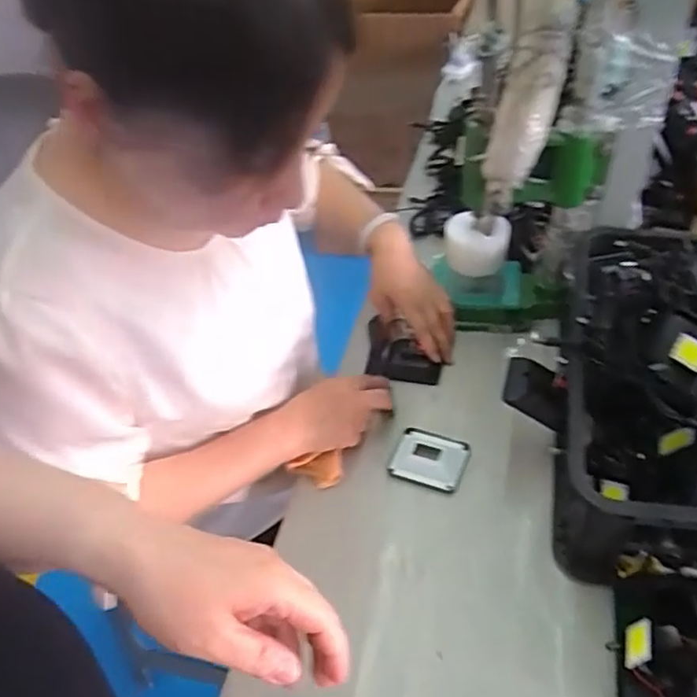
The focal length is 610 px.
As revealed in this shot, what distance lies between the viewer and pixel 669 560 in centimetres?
52.7

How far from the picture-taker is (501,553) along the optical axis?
1.937ft

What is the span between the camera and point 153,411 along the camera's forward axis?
59.9 centimetres

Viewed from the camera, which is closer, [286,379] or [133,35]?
[133,35]

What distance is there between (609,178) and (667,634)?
0.487 meters

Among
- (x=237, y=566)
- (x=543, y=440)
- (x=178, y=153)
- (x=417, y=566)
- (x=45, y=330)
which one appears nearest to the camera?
(x=237, y=566)

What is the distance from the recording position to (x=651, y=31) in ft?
1.964

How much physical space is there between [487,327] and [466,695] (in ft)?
1.537

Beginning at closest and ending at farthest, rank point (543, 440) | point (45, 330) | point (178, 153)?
point (178, 153), point (45, 330), point (543, 440)

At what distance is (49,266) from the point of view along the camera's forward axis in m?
0.489

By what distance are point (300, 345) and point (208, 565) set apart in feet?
1.376

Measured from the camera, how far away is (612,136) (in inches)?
26.75

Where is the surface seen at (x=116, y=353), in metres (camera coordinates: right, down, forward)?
(-0.198, 0.006, 0.542)

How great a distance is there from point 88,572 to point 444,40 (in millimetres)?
1801

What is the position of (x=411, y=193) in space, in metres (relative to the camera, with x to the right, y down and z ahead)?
(0.115, -0.276, 1.114)

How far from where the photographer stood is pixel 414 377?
77.5 centimetres

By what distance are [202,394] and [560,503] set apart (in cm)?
36.7

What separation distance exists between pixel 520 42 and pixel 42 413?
534 mm

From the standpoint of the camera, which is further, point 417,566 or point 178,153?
point 417,566

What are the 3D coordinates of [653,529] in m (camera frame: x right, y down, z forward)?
(0.257, 0.153, 0.488)

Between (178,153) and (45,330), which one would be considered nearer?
(178,153)

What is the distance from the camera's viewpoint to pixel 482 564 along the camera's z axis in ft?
1.923

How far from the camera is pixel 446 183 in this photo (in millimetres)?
1052
